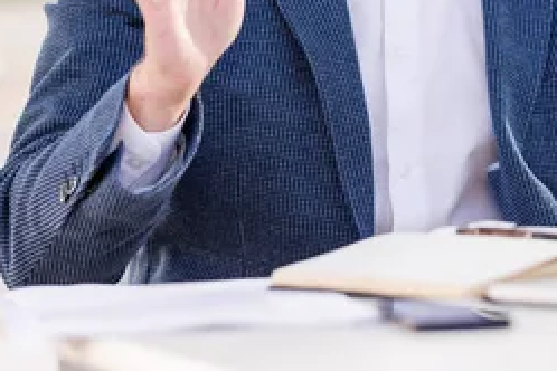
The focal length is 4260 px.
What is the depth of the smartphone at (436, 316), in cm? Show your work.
Edges: (381, 316), (509, 317)
Actual span across the line of sight ≈ 6.9 cm
Apparent span = sqrt((509 - 381)^2 + (317 - 316)^2) = 128 px
Depth = focal length * actual span / apparent span = 4260 * 6.9 / 128 = 229.6 cm
